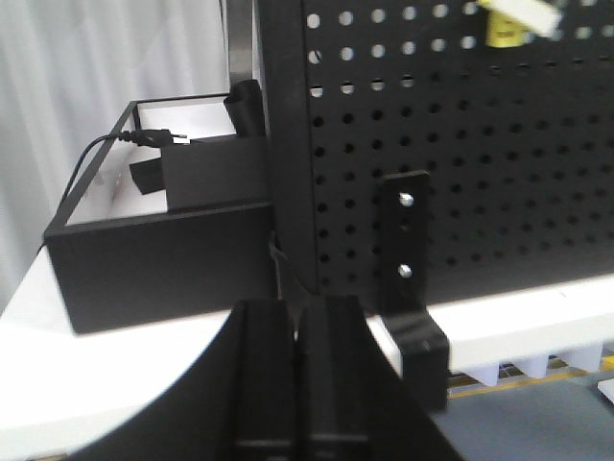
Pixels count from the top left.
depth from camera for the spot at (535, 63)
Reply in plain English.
About 25.2 centimetres.
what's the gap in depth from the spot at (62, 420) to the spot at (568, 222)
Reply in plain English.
That's about 4.6 centimetres.
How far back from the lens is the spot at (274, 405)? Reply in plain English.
The camera is 7.6 centimetres from the spot at (274, 405).
